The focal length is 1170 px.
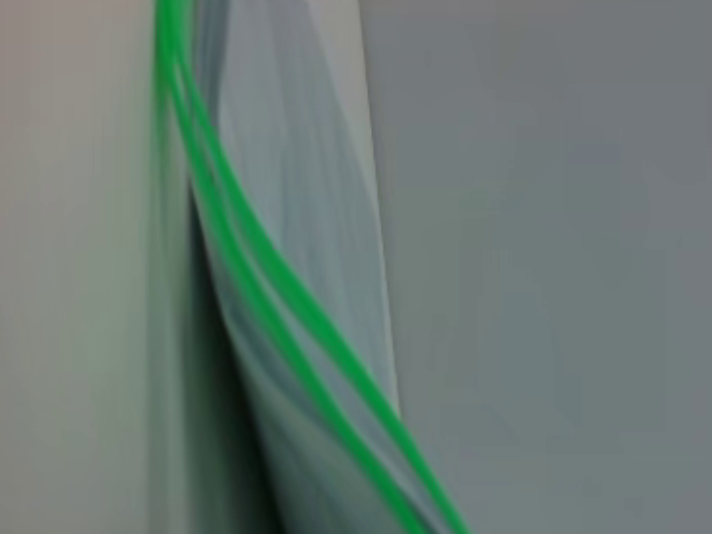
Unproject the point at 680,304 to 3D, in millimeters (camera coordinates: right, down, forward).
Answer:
(134, 16, 487)

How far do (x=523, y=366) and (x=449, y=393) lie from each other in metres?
0.033

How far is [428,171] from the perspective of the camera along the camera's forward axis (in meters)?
0.535

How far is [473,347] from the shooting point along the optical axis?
1.632 ft

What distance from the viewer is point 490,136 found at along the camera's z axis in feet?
1.757

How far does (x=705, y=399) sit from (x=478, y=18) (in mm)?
207

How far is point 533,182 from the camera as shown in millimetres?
522

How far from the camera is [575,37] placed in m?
0.545

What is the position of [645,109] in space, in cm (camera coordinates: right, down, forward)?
(12.7, -6.9, 52.6)

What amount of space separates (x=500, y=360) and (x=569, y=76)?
0.454 ft

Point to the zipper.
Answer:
(296, 333)

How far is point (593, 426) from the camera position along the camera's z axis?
47.2 cm

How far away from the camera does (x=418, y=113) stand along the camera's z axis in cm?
54.7

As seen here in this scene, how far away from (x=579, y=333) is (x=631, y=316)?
0.074 feet

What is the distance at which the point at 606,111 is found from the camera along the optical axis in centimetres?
52.9
